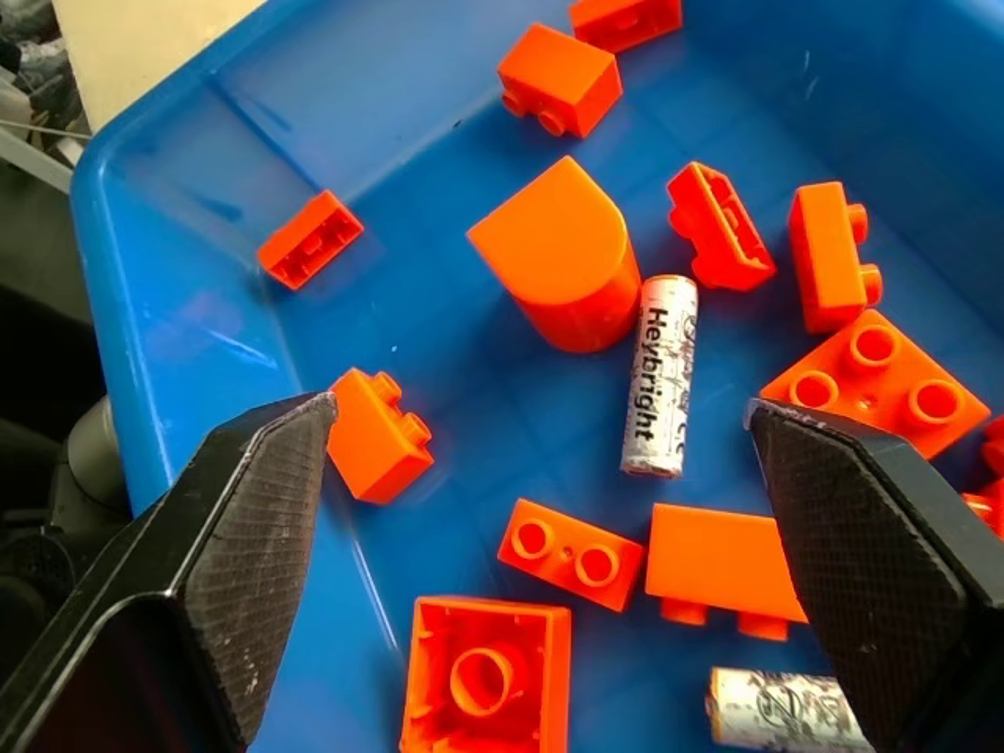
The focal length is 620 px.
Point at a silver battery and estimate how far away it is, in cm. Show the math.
Pixel: (667, 328)
Edge pixels: (650, 474), (674, 276)
Size in pixels = √((674 - 650)² + (474 - 276)²) = 199 px
Real size ≈ 4.6 cm
Depth = focal length × real size / size in pixels = 620 × 4.6 / 199 = 14.3 cm
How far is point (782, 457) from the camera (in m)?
0.091
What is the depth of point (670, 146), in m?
0.174
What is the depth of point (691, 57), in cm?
18.1
